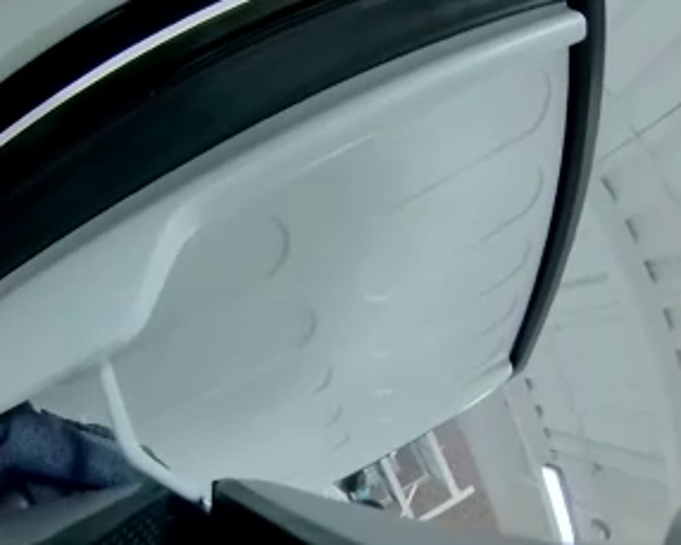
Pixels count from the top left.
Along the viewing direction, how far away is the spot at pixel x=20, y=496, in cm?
6.9 cm
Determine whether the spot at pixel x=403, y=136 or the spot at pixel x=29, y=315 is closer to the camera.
the spot at pixel x=29, y=315
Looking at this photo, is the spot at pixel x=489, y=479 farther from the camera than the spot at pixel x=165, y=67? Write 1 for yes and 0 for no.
1
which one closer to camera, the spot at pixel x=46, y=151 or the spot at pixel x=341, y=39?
the spot at pixel x=46, y=151
